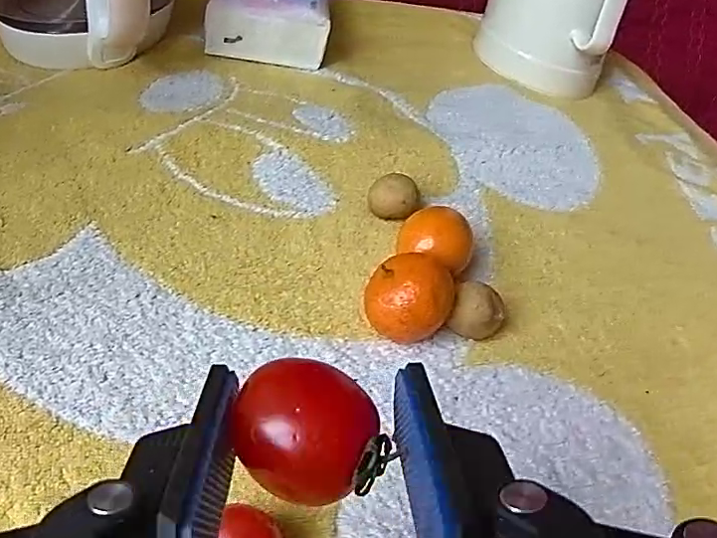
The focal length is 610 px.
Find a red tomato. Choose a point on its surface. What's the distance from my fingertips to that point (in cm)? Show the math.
Where the fingertips would meet: at (314, 385), depth ≈ 13.1 cm
Red tomato: at (302, 424), depth ≈ 10.3 cm
Ahead = object depth - fingertip depth = 10.3 - 13.1 = -2.8 cm
Right of the fingertips ≈ -0.2 cm
Down from the fingertips ≈ 0.0 cm
Total distance = sqrt(ahead^2 + right^2 + down^2) = sqrt((-2.8)^2 + (-0.2)^2 + 0.0^2) = 2.8 cm
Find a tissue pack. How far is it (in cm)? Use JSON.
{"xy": [269, 2], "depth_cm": 43.2}
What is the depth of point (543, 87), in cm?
50.6
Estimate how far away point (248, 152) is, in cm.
35.6
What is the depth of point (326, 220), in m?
0.329
